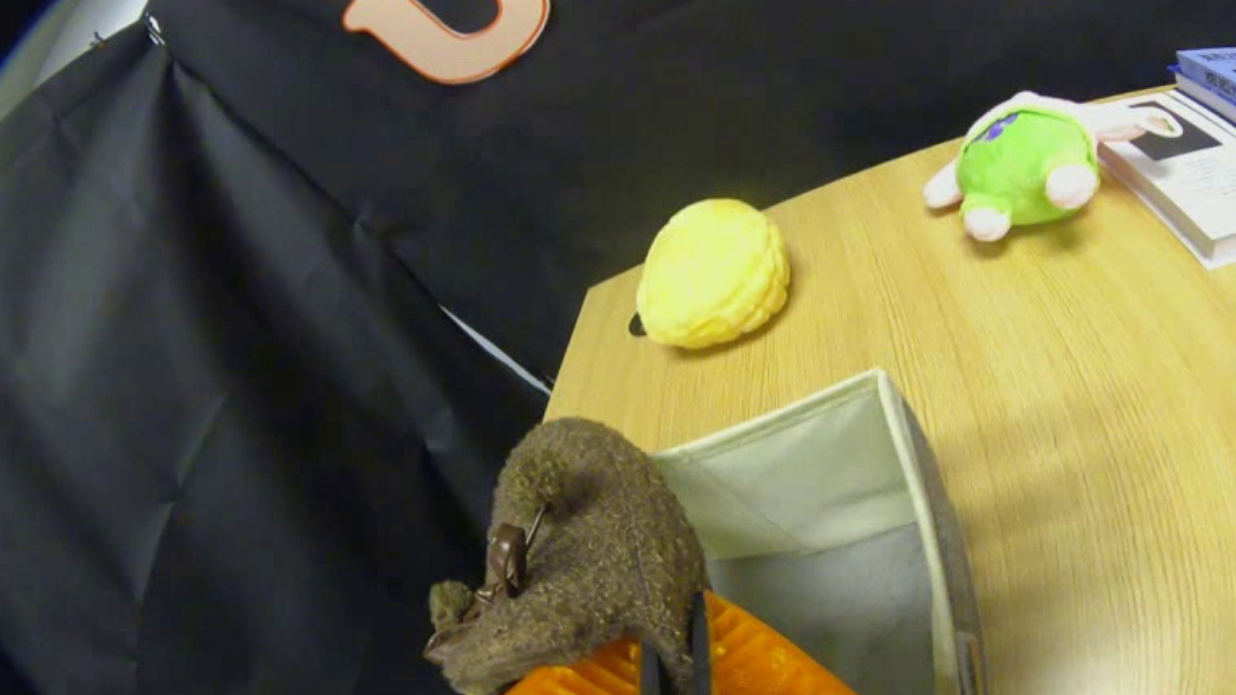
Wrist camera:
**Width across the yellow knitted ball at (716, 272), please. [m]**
around 0.143 metres

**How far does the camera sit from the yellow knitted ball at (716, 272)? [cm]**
around 44.9 centimetres

